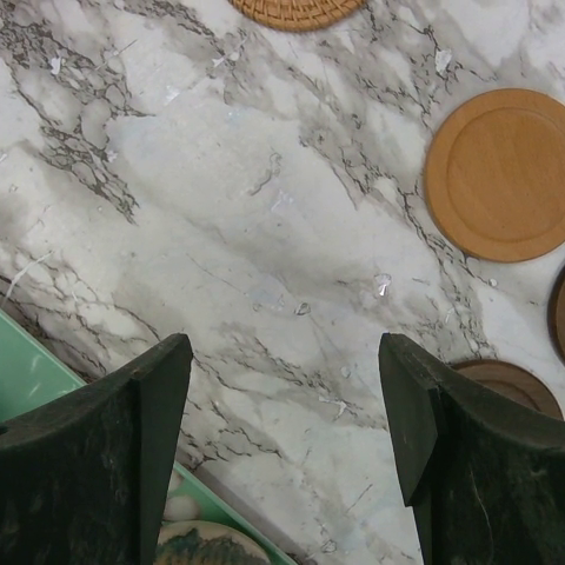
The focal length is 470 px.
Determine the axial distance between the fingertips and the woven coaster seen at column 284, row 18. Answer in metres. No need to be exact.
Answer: Estimated 0.18 m.
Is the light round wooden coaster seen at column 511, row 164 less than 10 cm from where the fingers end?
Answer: No
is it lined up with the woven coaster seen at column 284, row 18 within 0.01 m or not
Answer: No
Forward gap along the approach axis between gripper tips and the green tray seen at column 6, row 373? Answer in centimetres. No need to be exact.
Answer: Estimated 4 cm.
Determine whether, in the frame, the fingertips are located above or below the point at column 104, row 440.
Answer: In the frame, the fingertips are above the point at column 104, row 440.
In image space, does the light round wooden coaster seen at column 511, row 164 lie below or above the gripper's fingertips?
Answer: The light round wooden coaster seen at column 511, row 164 appears above the gripper's fingertips in the 2D image.
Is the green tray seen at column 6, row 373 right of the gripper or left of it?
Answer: Should be left.
